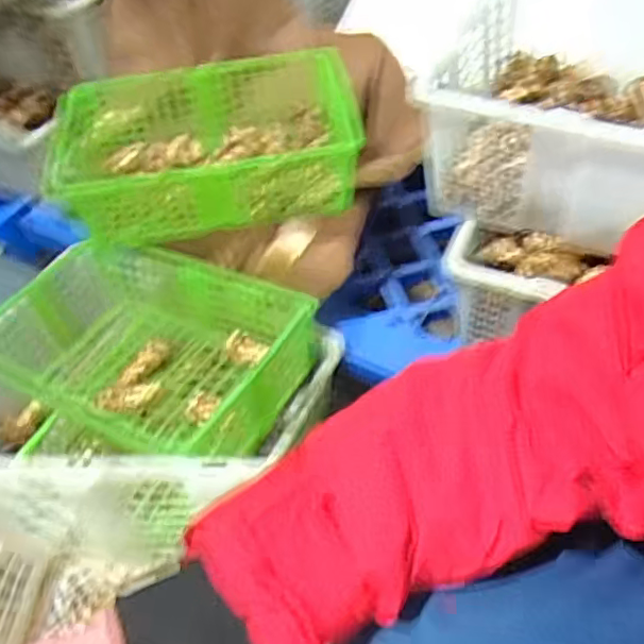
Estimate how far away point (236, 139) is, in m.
0.728
